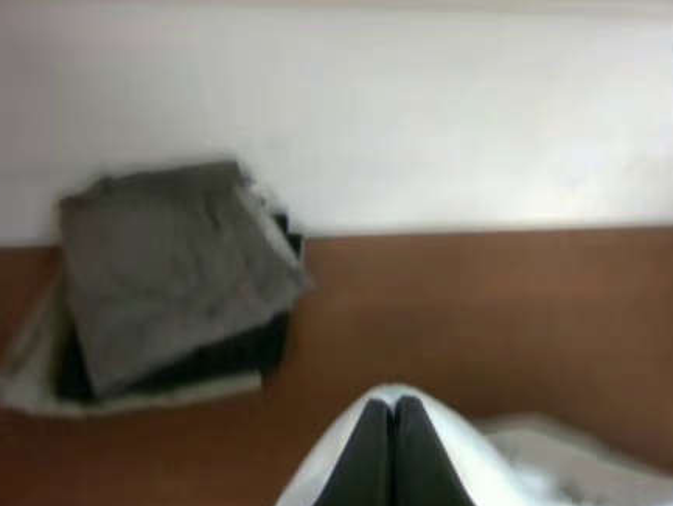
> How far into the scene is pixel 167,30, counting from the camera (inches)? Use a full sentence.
In camera coordinates, pixel 167,30 has a depth of 23.0 in.
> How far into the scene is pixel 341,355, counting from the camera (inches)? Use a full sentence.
In camera coordinates, pixel 341,355 has a depth of 26.0 in.
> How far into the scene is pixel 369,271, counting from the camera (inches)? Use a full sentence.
In camera coordinates, pixel 369,271 has a depth of 29.8 in.
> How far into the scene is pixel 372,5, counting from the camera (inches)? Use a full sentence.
In camera coordinates, pixel 372,5 has a depth of 22.5 in.
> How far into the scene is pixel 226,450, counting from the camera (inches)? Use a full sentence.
In camera coordinates, pixel 226,450 has a depth of 22.6 in.
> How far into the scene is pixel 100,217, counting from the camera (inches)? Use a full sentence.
In camera coordinates, pixel 100,217 has a depth of 27.1 in.
